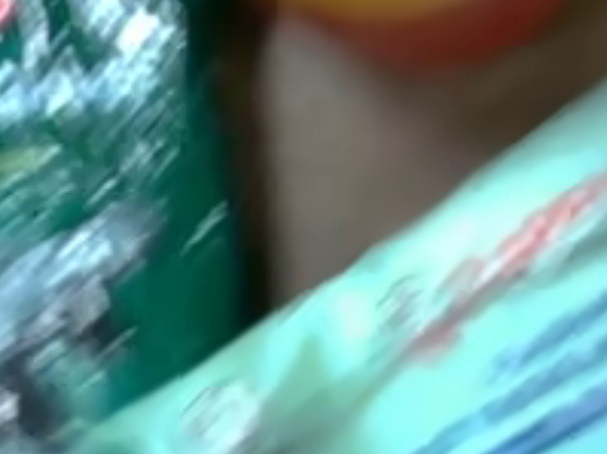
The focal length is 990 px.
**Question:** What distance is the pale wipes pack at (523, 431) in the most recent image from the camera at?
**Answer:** approx. 15.8cm

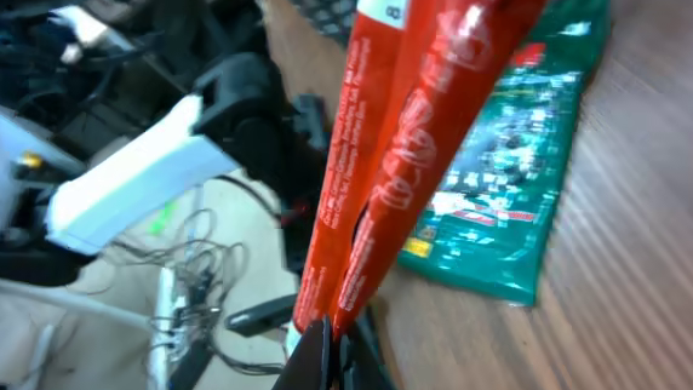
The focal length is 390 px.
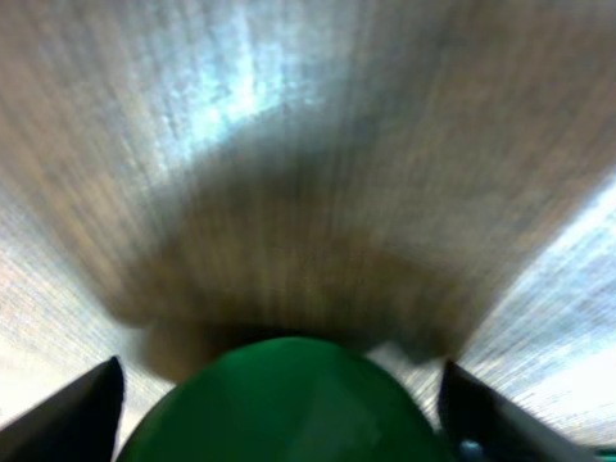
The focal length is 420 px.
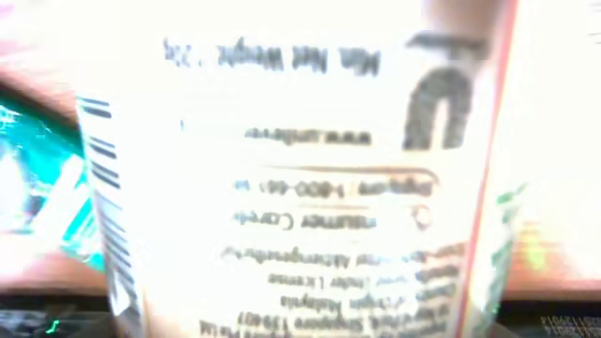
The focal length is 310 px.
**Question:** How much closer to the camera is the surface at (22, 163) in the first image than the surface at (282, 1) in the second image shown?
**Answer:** 50.6cm

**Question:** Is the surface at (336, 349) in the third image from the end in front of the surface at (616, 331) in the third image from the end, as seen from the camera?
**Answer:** yes

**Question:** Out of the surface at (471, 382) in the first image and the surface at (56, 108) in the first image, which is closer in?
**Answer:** the surface at (471, 382) in the first image

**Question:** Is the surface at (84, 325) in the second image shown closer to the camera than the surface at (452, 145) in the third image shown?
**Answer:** no

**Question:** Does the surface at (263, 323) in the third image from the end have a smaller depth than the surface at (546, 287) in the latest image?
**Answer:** no

